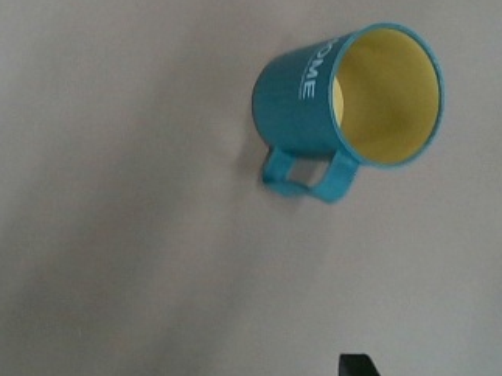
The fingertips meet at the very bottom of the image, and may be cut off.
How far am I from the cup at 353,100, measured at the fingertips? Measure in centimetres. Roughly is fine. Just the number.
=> 28
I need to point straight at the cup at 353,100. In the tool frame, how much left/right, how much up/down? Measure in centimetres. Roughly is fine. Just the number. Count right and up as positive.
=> (11, 7)
